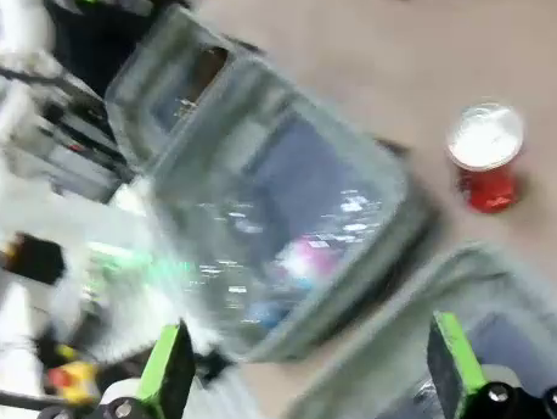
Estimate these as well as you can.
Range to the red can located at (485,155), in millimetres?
roughly 273 mm
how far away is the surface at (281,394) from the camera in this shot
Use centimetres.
roughly 43.2 cm
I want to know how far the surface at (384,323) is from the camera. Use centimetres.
roughly 30.9 cm
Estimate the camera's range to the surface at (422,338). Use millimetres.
roughly 353 mm
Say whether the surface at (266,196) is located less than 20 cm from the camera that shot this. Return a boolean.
false
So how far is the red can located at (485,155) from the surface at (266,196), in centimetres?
roughly 30.4 cm
